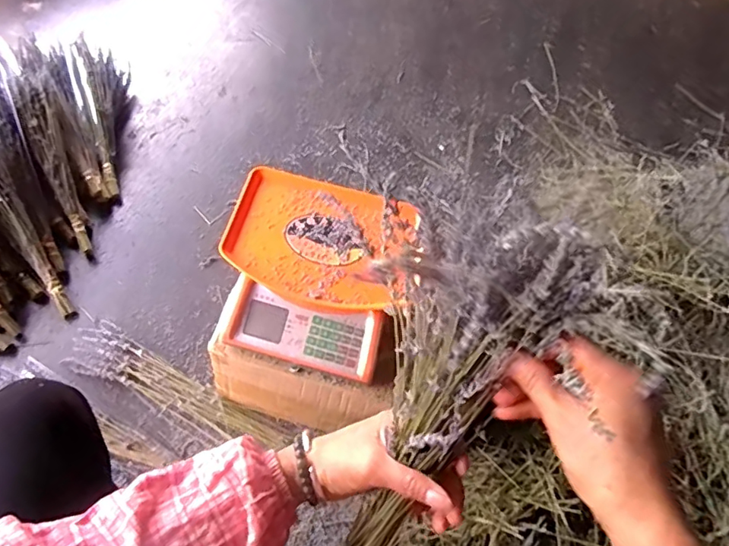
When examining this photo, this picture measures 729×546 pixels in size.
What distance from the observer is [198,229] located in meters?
1.11

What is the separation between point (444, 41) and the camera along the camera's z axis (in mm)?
1617

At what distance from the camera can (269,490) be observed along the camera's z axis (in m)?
0.40

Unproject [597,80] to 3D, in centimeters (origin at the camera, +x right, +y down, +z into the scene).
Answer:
(67.8, -56.9, 164.5)

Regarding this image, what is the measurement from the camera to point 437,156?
136.5 cm

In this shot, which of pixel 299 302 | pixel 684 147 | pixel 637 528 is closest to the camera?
pixel 637 528

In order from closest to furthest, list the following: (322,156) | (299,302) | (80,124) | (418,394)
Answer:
(418,394)
(299,302)
(80,124)
(322,156)

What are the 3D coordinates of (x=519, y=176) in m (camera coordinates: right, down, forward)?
(0.375, -0.237, 1.346)

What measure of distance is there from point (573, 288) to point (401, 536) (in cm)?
66.7

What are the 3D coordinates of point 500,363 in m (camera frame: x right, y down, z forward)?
(0.084, 0.057, 0.342)

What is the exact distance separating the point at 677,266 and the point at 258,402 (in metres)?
0.88

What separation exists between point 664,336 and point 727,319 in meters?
0.20

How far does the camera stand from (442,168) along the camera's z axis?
134.1cm

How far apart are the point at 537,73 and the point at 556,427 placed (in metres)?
1.51

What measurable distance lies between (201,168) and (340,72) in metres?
0.52

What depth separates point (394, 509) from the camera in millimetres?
419

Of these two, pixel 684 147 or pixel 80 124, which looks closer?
pixel 80 124

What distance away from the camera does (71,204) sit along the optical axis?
1015 mm

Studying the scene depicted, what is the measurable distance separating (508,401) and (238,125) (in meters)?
1.12

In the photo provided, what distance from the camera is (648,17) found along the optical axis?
1.88 m

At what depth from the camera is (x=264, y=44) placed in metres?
1.50

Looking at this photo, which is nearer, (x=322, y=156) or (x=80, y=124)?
(x=80, y=124)
